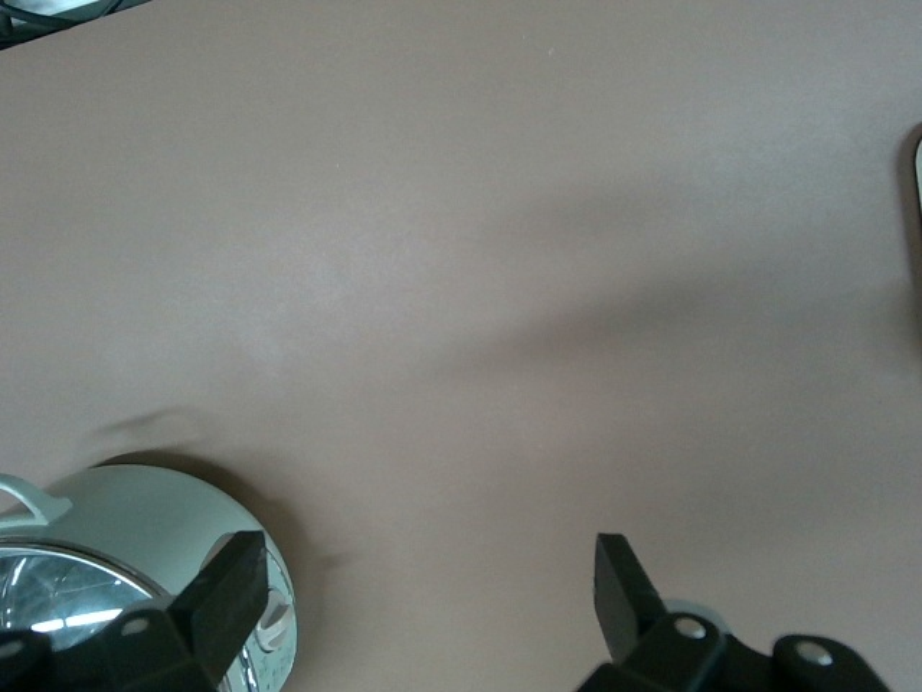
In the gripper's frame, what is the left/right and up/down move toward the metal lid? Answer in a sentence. The lateral and vertical move bringing the gripper in line with the metal lid is 275mm left and 129mm down.
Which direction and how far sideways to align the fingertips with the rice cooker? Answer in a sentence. The left/right gap between the gripper fingers and the rice cooker measures 206mm left.
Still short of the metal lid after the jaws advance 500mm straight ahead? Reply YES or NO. NO
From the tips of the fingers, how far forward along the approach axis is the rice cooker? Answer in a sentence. Along the tool axis, the rice cooker sits beyond the tool tip by 170mm.
